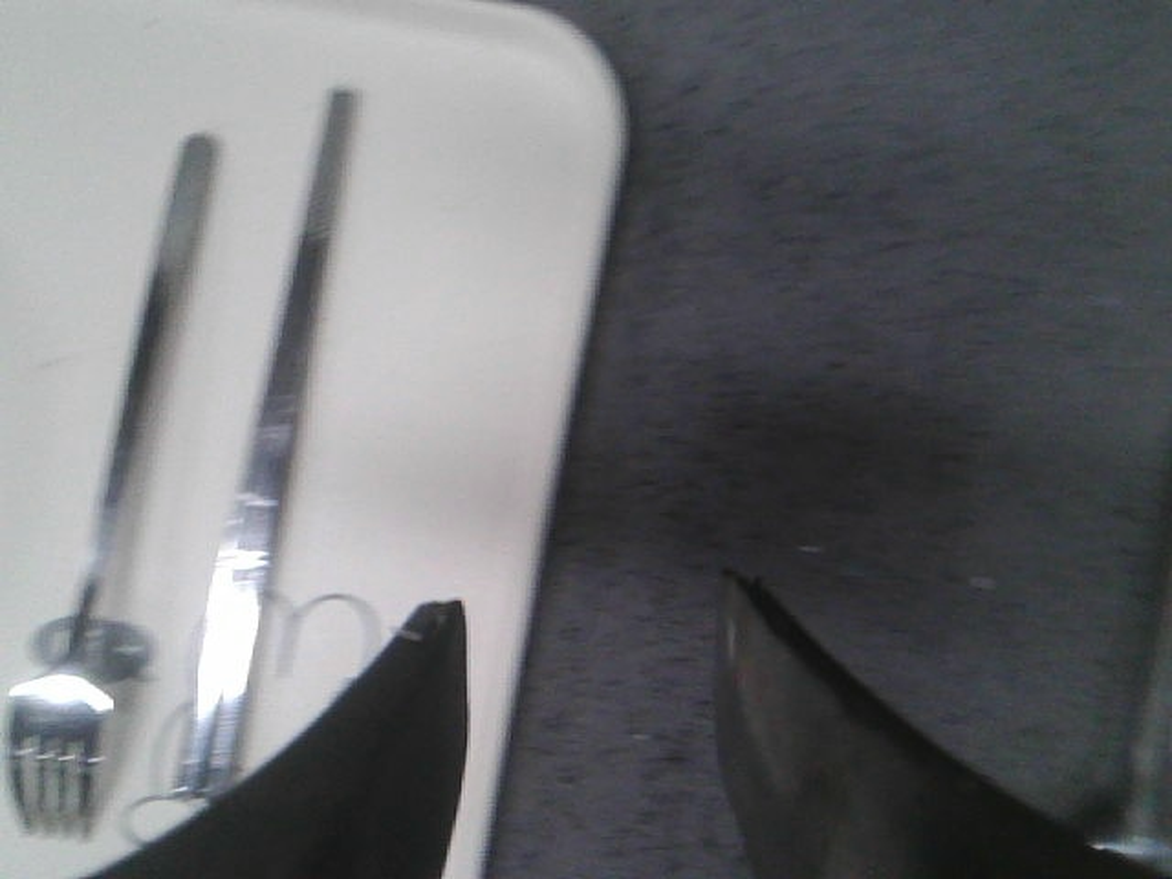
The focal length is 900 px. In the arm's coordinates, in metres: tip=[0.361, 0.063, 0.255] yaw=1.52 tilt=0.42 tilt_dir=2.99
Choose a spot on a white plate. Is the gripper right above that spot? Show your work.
White plate: at (482, 173)
Spot straight below the gripper: (578, 561)
Error right in the picture ≈ -0.024 m
Error up in the picture ≈ 0.109 m
Picture right, in the arm's axes = (cos(yaw), sin(yaw)) = (cos(1.52), sin(1.52)) = (0.051, 0.999)
Picture up, in the arm's axes = (-sin(yaw), cos(yaw)) = (-0.999, 0.051)
Move = error right * picture right + error up * picture up = -0.024 * (0.051, 0.999) + 0.109 * (-0.999, 0.051) = (-0.110, -0.018) m
New position = tip + move = (0.361, 0.063) + (-0.110, -0.018) = (0.251, 0.045) m
Length of the move = sqrt((-0.110)^2 + (-0.018)^2) = 0.111 m
Lined up (within 0.02 m)? 0.111 >= 0.02, so no
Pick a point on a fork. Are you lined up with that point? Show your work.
Fork: at (59, 713)
Spot straight below the gripper: (578, 561)
Error right in the picture ≈ -0.137 m
Error up in the picture ≈ -0.034 m
Picture right, in the arm's axes = (cos(yaw), sin(yaw)) = (cos(1.52), sin(1.52)) = (0.051, 0.999)
Picture up, in the arm's axes = (-sin(yaw), cos(yaw)) = (-0.999, 0.051)
Move = error right * picture right + error up * picture up = -0.137 * (0.051, 0.999) + (-0.034) * (-0.999, 0.051) = (0.027, -0.139) m
New position = tip + move = (0.361, 0.063) + (0.027, -0.139) = (0.388, -0.076) m
Length of the move = sqrt(0.027^2 + (-0.139)^2) = 0.142 m
Lined up (within 0.02 m)? 0.142 >= 0.02, so no
